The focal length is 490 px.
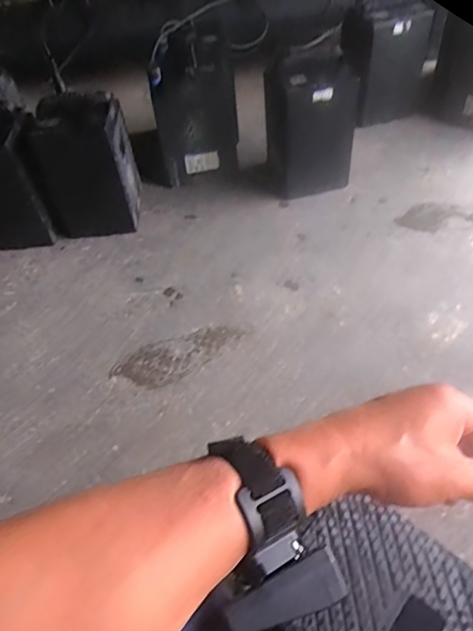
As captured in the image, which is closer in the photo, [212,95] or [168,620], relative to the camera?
[168,620]

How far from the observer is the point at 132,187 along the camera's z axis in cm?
105.8

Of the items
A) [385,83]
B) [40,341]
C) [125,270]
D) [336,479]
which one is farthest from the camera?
[385,83]

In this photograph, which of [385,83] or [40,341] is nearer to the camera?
[40,341]

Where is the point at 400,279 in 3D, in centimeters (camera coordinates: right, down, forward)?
(31.7, -6.9, 95.1)

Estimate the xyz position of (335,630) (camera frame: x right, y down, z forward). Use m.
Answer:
(0.097, 0.309, 0.483)

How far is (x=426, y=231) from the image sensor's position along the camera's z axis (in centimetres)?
102.9

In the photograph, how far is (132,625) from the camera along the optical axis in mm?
227

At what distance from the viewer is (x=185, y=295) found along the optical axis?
966 mm

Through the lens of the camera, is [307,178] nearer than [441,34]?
Yes

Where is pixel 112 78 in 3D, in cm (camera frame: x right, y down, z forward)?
(-34.1, -65.0, 135.2)

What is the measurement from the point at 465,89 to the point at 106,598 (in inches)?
52.37

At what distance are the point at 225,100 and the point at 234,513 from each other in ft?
3.31

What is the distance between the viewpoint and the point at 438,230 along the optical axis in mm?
1025

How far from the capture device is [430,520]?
2.208ft

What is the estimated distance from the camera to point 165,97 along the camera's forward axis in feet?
3.41

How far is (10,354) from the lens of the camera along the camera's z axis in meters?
0.90

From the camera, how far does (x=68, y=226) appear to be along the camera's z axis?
1.10 meters

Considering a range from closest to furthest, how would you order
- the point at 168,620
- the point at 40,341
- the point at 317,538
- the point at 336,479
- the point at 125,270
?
1. the point at 168,620
2. the point at 336,479
3. the point at 317,538
4. the point at 40,341
5. the point at 125,270

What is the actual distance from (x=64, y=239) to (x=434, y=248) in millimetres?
775

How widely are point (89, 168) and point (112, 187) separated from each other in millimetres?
90

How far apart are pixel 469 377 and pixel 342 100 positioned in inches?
22.92

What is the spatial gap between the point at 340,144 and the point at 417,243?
0.26 metres
